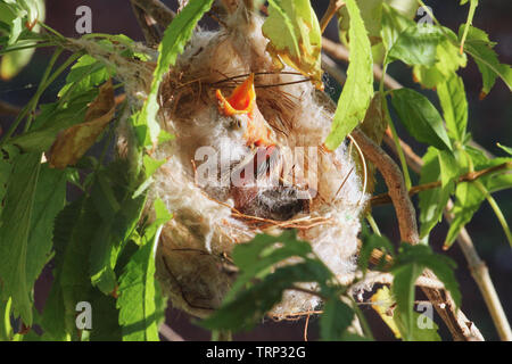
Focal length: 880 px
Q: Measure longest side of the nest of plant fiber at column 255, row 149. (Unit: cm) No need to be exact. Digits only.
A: 13
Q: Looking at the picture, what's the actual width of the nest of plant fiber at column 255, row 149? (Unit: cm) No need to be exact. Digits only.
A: 9
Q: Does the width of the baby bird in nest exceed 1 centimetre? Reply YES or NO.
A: YES
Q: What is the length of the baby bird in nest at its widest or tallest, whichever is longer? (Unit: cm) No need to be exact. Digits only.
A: 7
